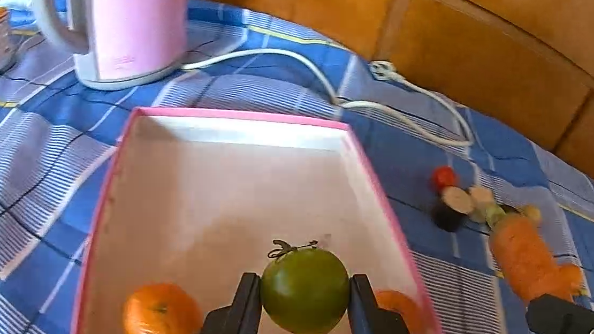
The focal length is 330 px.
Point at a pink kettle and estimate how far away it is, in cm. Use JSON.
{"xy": [125, 31], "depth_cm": 26.1}
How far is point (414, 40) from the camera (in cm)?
42.7
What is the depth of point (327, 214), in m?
0.243
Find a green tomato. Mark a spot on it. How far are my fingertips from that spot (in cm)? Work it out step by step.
Where the fingertips would meet: pixel (301, 281), depth ≈ 13.1 cm
Green tomato: pixel (304, 285), depth ≈ 10.6 cm
Forward = object depth - fingertip depth = 10.6 - 13.1 = -2.5 cm
Right of the fingertips ≈ 0.1 cm
Down from the fingertips ≈ -0.5 cm
Distance = sqrt(forward^2 + right^2 + down^2) = sqrt((-2.5)^2 + 0.1^2 + (-0.5)^2) = 2.6 cm
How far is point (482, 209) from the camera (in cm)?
27.7
